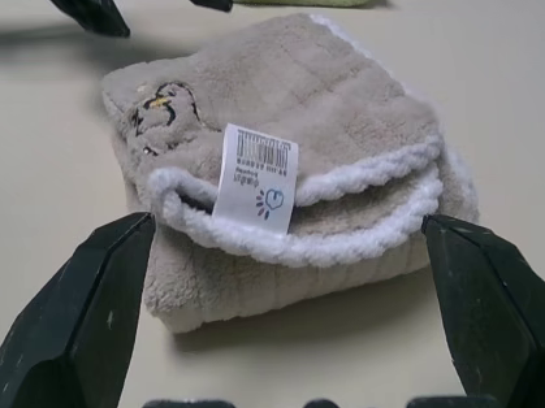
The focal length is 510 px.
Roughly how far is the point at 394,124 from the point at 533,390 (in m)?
0.118

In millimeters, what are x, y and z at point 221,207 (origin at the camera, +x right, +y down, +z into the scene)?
(-15, 1, 154)

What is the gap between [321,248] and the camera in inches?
6.21

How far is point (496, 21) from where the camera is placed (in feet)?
1.475

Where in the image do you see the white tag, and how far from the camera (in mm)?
[256, 173], 159 mm

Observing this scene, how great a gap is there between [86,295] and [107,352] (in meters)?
0.012

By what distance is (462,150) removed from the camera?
0.276 meters

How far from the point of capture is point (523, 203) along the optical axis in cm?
24.5

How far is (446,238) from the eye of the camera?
11.3 cm

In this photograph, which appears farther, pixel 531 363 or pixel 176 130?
pixel 176 130

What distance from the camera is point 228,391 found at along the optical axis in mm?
156

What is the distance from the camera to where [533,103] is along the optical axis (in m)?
0.330

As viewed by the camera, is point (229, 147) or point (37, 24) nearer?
point (229, 147)

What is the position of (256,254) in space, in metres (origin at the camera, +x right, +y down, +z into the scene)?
(-0.005, 0.015, 0.153)

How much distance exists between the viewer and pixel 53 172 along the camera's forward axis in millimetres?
231

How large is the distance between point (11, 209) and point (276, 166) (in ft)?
0.401

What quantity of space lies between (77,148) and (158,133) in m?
0.087
